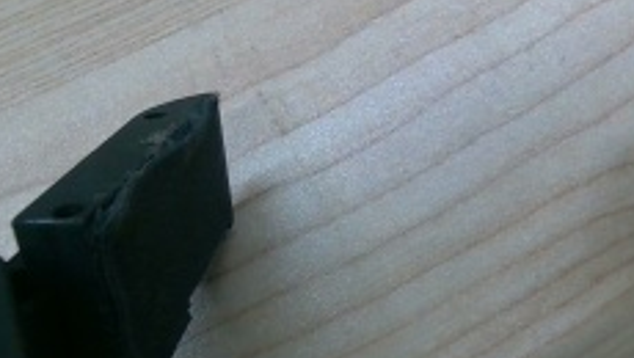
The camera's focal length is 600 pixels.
Q: Estimate how far from the lens the surface at [522, 64] is.
A: 107 millimetres
Q: Estimate how far from the lens the surface at [279, 130] is.
A: 109 millimetres
Q: Estimate how far from the lens the surface at [516, 329] is.
A: 91 millimetres
Q: Estimate how far from the lens the surface at [503, 28] is.
A: 111 millimetres
Q: Estimate how far from the lens the surface at [558, 320] is.
A: 90 millimetres
Q: Estimate how far from the lens the surface at [583, 282] is.
A: 92 millimetres
Q: Depth reading at the surface at [439, 161]?
A: 103 millimetres
Q: Compute the norm of the vector from the surface at [503, 28] to the surface at [439, 161].
A: 31 millimetres
